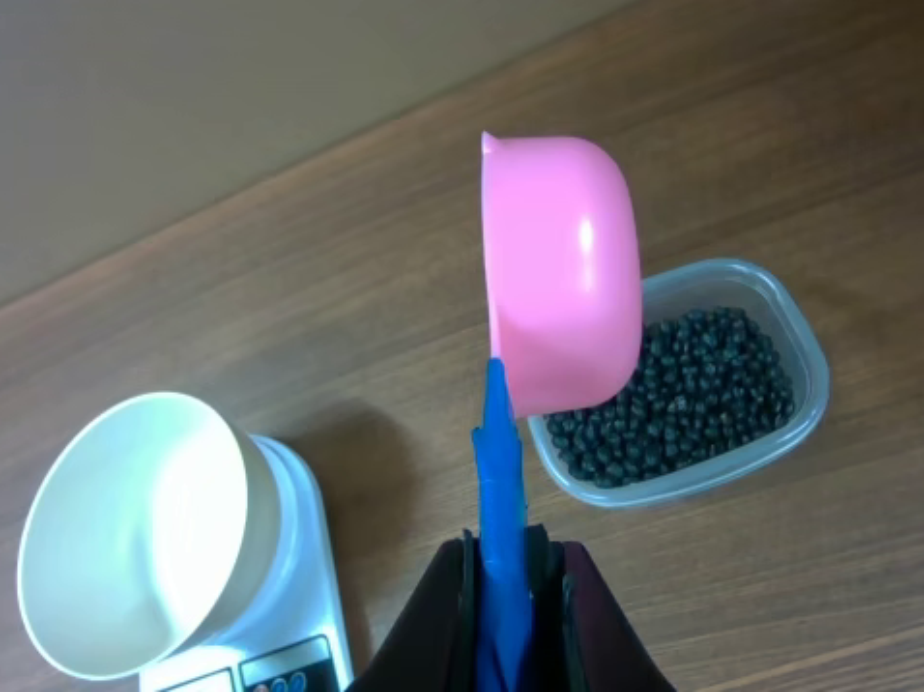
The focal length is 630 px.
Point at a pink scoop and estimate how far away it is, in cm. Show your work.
Position in the image: (555, 200)
Endpoints: (487, 276), (637, 265)
Apparent span = sqrt((637 - 487)^2 + (276 - 265)^2) = 150 px
Real span ≈ 3.2 cm
Depth = focal length * real span / apparent span = 630 * 3.2 / 150 = 13.4 cm
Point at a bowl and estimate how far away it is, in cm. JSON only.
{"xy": [720, 283], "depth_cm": 37.0}
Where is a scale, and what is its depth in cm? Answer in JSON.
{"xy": [281, 650], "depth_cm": 40.4}
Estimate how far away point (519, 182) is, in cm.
13.4
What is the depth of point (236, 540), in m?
0.349
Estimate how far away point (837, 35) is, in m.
0.479
